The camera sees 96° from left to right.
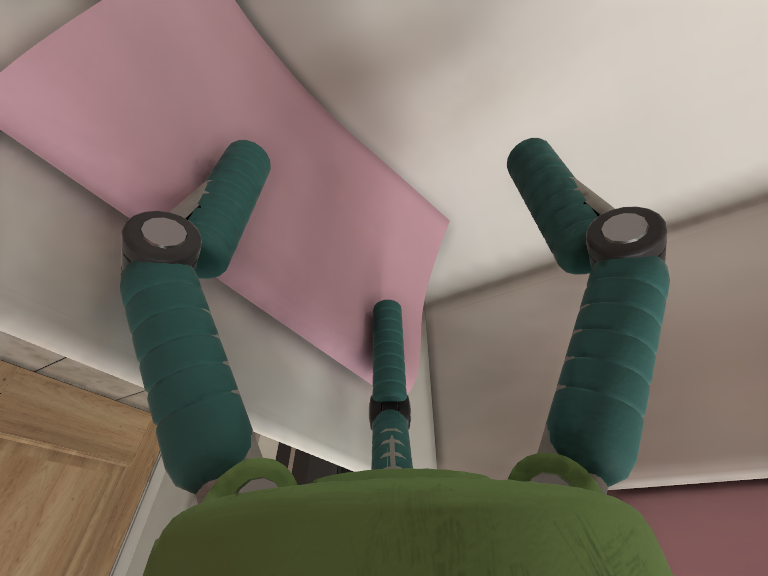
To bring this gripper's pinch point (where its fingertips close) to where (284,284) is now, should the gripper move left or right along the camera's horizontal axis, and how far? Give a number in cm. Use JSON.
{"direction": "left", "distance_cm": 3.7}

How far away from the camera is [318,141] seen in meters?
0.172

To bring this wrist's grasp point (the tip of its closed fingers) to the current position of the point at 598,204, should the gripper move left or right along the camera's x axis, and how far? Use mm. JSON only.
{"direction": "right", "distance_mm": 49}

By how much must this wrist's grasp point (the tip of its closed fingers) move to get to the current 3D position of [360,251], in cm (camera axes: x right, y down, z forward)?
(-1.4, 0.3, 5.0)

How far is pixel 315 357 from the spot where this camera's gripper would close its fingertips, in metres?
0.064

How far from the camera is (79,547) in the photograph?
1369mm

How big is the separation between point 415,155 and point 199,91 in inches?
4.71

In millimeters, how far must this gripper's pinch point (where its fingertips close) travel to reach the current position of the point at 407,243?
84

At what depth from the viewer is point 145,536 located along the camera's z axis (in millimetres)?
1650

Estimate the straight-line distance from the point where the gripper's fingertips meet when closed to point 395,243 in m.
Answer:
0.075

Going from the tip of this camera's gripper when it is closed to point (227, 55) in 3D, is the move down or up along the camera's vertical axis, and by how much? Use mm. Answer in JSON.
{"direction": "up", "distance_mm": 65}

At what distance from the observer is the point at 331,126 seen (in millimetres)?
181

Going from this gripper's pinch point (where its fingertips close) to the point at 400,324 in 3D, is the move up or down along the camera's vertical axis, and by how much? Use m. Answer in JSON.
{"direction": "down", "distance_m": 0.039}

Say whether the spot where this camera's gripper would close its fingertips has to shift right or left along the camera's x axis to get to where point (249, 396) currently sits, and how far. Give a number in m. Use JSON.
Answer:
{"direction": "left", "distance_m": 0.046}

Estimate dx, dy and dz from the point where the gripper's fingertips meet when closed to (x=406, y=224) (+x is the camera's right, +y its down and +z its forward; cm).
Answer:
(1.2, -1.7, 8.3)

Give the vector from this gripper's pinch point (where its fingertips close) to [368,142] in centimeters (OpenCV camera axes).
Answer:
(-1.0, -6.0, 6.6)

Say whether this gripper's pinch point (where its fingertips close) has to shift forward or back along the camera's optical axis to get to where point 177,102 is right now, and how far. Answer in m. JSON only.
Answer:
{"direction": "back", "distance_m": 0.030}

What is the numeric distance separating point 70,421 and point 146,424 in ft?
1.023

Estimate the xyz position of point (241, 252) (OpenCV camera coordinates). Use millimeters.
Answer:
(-44, -11, 107)
